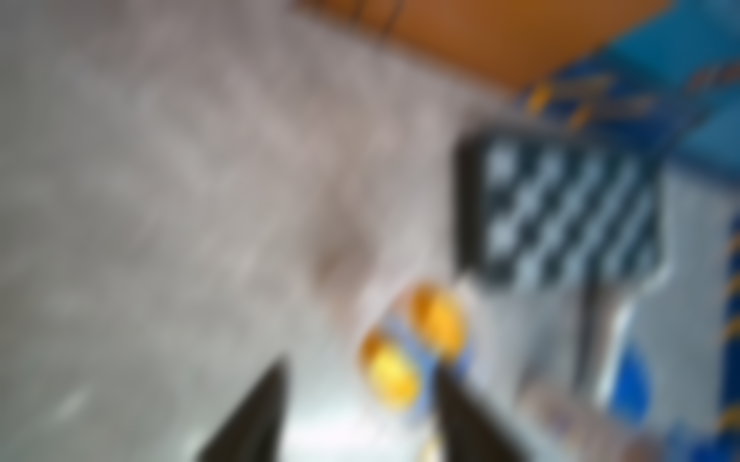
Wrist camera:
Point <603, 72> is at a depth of 0.294 m.
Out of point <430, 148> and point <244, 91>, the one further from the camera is point <430, 148>.
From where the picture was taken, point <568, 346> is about 0.359 m away.
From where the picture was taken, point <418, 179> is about 0.286 m away.
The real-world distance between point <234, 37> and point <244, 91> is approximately 0.045 m.
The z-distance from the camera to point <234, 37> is 0.231 m.
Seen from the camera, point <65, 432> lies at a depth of 0.193 m.
